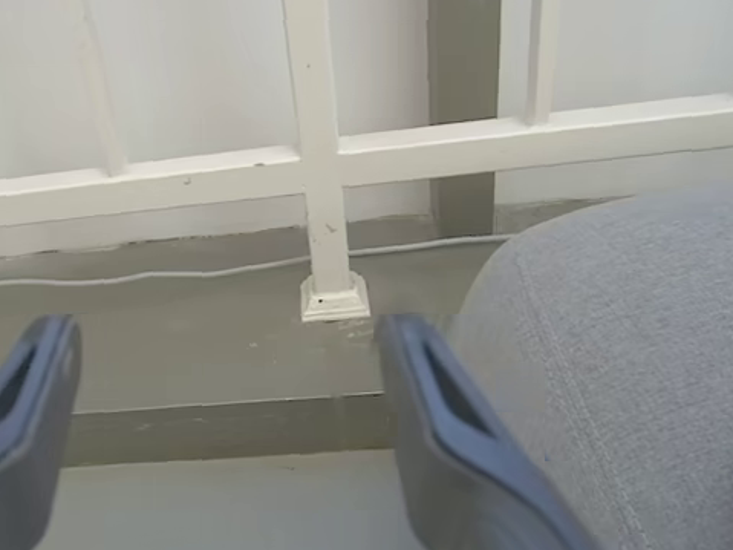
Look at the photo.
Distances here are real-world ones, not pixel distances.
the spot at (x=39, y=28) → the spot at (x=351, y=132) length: 40.8 cm
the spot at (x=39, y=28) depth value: 85.2 cm
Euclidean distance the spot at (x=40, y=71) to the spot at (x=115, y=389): 43.6 cm
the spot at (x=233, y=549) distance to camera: 64.8 cm
